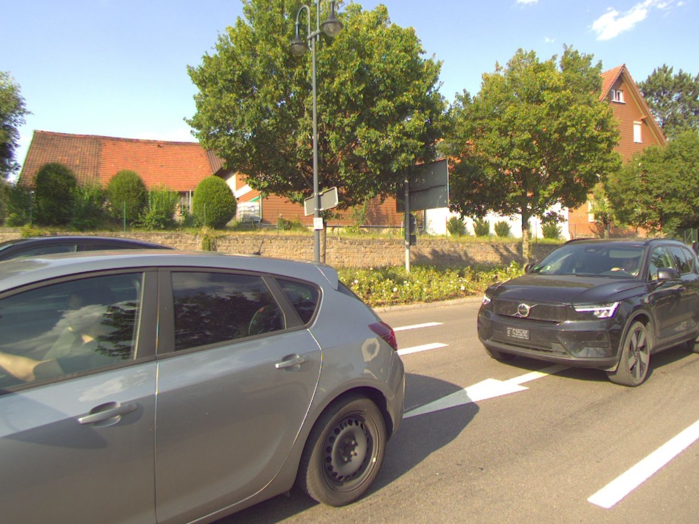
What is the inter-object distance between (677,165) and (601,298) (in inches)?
882

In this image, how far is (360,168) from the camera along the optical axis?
15.4 meters

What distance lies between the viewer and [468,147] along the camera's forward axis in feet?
61.9

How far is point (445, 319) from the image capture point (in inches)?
397

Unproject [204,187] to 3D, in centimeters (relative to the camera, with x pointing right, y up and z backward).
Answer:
(-676, 335, -2292)

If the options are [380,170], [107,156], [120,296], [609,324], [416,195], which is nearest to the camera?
[120,296]

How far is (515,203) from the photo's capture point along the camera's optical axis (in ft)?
62.8

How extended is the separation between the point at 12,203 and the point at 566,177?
21994mm

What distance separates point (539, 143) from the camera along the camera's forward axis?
1800 centimetres

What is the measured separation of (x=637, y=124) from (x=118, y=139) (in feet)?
138

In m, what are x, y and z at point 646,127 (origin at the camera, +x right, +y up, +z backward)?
(22.76, 9.97, -37.89)

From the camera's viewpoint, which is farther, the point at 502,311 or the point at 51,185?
the point at 51,185

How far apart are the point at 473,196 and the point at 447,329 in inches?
451

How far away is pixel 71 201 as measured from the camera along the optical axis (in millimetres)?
20809

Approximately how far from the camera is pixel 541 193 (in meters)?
18.8

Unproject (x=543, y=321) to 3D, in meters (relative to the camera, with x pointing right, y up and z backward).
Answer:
(2.13, -0.63, -5.47)

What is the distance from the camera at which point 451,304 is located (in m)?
12.6

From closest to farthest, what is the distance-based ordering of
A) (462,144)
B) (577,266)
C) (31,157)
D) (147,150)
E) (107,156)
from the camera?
(577,266), (462,144), (31,157), (107,156), (147,150)

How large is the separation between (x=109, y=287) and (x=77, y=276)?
0.23 meters

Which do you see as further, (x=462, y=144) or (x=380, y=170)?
(x=462, y=144)

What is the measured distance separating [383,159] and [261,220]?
1501cm

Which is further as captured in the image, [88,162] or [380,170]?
[88,162]

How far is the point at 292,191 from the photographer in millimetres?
13844
